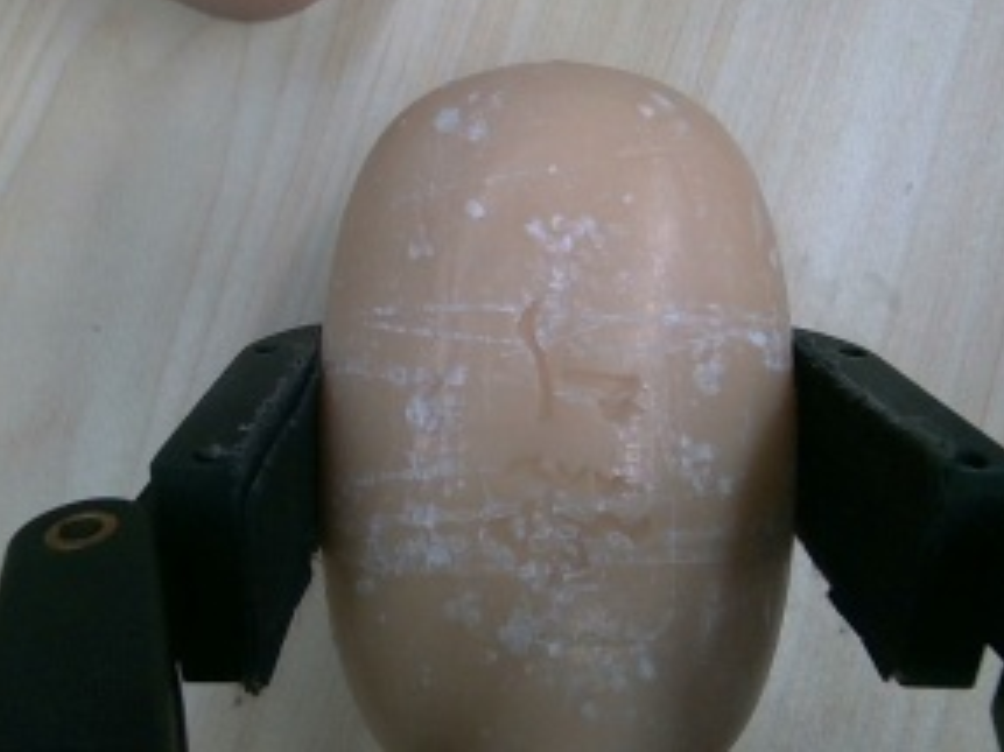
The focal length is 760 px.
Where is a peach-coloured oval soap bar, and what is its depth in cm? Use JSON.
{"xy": [557, 341], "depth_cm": 7.5}
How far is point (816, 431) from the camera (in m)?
0.09
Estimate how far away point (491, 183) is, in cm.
7.9
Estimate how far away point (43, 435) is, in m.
0.13
